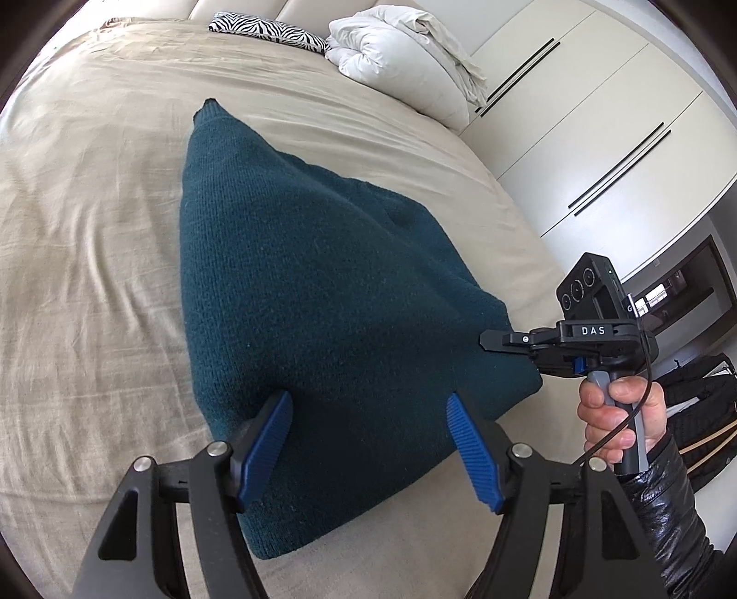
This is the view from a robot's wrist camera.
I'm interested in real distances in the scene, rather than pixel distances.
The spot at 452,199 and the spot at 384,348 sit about 43.0 cm from each other.
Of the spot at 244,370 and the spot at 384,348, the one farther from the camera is the spot at 384,348.
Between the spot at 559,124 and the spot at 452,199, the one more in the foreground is the spot at 452,199.
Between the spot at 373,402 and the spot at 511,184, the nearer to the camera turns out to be the spot at 373,402.
